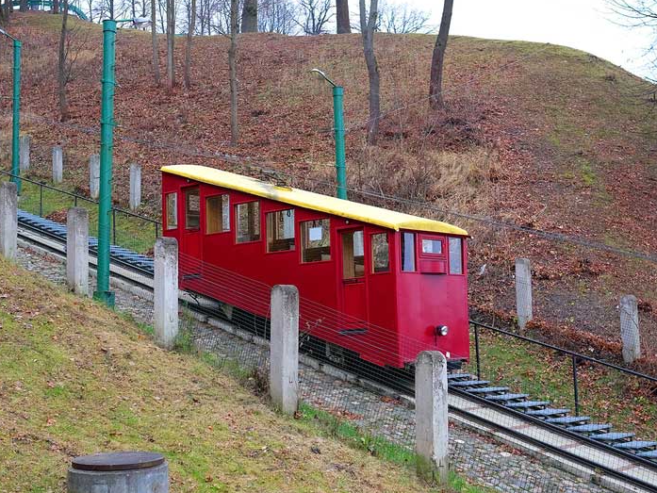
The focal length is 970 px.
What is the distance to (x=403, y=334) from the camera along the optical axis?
50.3 feet

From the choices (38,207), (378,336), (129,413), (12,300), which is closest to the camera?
(129,413)

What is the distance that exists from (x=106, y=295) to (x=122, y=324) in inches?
77.4

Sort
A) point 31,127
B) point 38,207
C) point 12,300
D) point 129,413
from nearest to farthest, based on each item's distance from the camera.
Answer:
point 129,413, point 12,300, point 38,207, point 31,127

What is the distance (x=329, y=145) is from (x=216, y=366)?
65.0ft

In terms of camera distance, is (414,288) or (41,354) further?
(414,288)

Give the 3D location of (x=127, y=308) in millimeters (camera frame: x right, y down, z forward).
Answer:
(-3492, 1083, 16897)

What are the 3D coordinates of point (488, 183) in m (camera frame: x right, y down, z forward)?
(4.53, -1.78, 27.39)

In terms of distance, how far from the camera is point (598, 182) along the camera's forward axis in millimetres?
28062

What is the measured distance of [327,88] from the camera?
3902 centimetres

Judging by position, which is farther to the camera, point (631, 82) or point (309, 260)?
point (631, 82)

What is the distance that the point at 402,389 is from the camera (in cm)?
1480

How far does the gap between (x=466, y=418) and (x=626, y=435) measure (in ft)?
7.42

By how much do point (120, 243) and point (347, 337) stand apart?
10861mm

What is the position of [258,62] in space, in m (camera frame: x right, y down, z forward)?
(-3.16, -8.33, 44.10)

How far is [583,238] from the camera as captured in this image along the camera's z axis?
23822 mm

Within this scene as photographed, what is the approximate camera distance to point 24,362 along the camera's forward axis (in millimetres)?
10940

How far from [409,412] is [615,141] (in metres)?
20.4

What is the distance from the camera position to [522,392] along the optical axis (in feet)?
55.7

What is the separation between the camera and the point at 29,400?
32.6ft

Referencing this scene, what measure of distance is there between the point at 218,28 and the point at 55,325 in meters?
33.9

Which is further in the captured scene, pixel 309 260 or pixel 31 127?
pixel 31 127

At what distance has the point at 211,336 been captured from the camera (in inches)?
639
